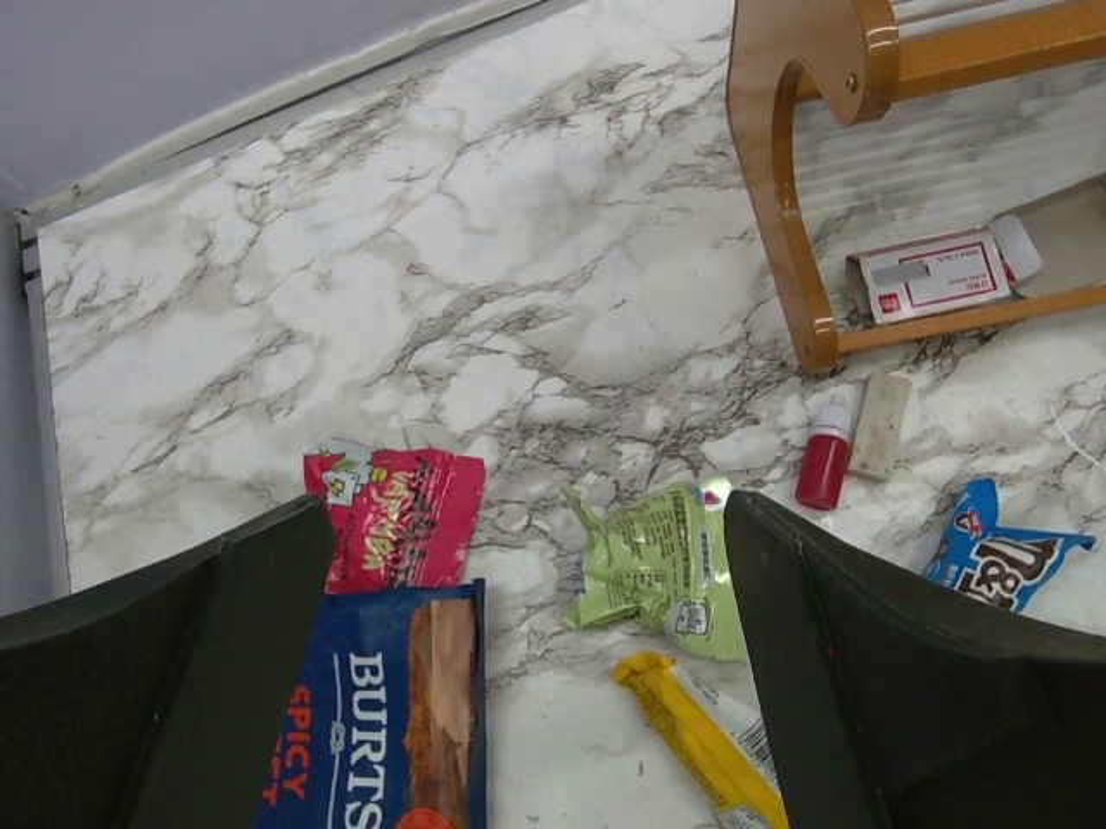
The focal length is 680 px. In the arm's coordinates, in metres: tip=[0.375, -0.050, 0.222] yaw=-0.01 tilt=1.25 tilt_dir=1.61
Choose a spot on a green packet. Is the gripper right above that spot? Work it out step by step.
Green packet: at (654, 565)
Going straight down, the gripper lands at: (600, 601)
Gap right in the image ≈ 0.025 m
Gap up in the image ≈ 0.015 m
Image right, in the arm's axes = (cos(yaw), sin(yaw)) = (cos(-0.01), sin(-0.01)) = (1.000, -0.010)
Image up, in the arm's axes = (-sin(yaw), cos(yaw)) = (0.010, 1.000)
Move = gap right × image right + gap up × image up = 0.025 × (1.000, -0.010) + 0.015 × (0.010, 1.000) = (0.025, 0.015) m
Goal = tip + move = (0.375, -0.050) + (0.025, 0.015) = (0.400, -0.035) m
Length of the move = √(0.025² + 0.015²) = 0.029 m
Lined up (within 0.02 m)? 0.029 ≥ 0.02, so no
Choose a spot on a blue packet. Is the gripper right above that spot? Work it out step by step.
Blue packet: at (989, 562)
Going straight down, the gripper lands at: (600, 601)
Gap right in the image ≈ 0.166 m
Gap up in the image ≈ 0.011 m
Image right, in the arm's axes = (cos(yaw), sin(yaw)) = (cos(-0.01), sin(-0.01)) = (1.000, -0.010)
Image up, in the arm's axes = (-sin(yaw), cos(yaw)) = (0.010, 1.000)
Move = gap right × image right + gap up × image up = 0.166 × (1.000, -0.010) + 0.011 × (0.010, 1.000) = (0.166, 0.009) m
Goal = tip + move = (0.375, -0.050) + (0.166, 0.009) = (0.541, -0.041) m
Length of the move = √(0.166² + 0.009²) = 0.166 m
Lined up (within 0.02 m)? 0.166 ≥ 0.02, so no
